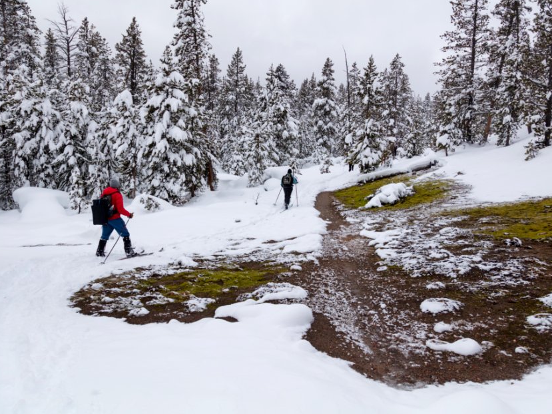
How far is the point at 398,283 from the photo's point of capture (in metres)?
6.70

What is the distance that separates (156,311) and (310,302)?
290 centimetres

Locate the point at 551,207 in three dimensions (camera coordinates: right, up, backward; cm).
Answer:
(970, -3, -1025)

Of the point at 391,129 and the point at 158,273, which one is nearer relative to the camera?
the point at 158,273

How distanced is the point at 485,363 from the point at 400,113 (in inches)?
1649

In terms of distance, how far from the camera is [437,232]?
31.6 ft

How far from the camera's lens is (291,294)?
6297 millimetres

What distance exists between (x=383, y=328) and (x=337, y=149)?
179 ft

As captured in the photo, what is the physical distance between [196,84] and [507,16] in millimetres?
27260

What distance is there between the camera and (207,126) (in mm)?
26908

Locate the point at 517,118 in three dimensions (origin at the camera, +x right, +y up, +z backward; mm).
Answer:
(20534, 7524, -24948)

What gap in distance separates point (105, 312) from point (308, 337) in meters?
3.63

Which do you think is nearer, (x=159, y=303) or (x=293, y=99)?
(x=159, y=303)

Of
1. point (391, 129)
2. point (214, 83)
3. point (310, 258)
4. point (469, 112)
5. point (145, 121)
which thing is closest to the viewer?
point (310, 258)

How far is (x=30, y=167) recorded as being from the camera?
2647cm

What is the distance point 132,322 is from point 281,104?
33.3 m

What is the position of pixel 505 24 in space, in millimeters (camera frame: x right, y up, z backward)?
(20349, 16183, -26064)

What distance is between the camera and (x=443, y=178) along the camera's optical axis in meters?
19.6

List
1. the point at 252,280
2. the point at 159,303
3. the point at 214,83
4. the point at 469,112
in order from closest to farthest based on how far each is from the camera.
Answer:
the point at 159,303, the point at 252,280, the point at 469,112, the point at 214,83

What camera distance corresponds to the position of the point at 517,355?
4.00m

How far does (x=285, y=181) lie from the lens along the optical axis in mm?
16086

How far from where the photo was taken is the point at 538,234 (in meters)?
8.08

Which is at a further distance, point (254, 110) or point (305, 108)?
point (305, 108)
